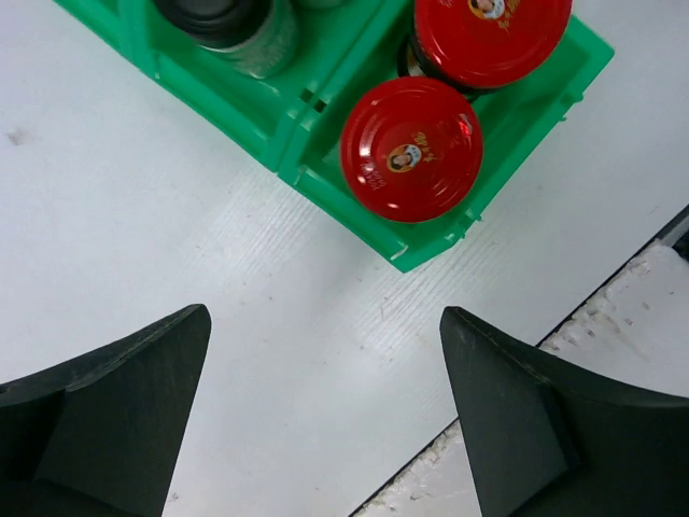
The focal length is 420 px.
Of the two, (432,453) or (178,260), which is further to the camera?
(432,453)

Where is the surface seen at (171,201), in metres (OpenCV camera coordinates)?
(-0.139, -0.052, 0.345)

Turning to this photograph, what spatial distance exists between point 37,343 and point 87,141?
0.193 m

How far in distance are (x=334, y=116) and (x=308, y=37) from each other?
0.087 m

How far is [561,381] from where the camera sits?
79 millimetres

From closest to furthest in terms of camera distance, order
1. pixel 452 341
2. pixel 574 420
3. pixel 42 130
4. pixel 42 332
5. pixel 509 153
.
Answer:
pixel 574 420
pixel 452 341
pixel 509 153
pixel 42 130
pixel 42 332

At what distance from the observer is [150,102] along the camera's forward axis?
1.074ft

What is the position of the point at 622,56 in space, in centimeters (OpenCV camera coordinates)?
(20.3, -15.0, 29.8)

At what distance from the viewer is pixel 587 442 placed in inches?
2.42

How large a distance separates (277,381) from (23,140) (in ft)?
0.958

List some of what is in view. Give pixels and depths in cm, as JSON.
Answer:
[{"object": "black-lid jar", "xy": [226, 22], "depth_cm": 21.0}, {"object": "rack", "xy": [269, 119], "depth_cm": 32.2}, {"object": "table", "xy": [603, 291], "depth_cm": 33.9}, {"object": "red lids", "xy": [411, 149], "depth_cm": 19.0}]

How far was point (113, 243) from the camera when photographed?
356 millimetres

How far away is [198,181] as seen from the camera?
0.339m

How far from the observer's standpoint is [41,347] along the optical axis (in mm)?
384

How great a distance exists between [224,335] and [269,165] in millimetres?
160

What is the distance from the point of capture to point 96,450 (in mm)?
83

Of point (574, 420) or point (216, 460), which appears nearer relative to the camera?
point (574, 420)

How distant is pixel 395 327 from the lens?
357mm
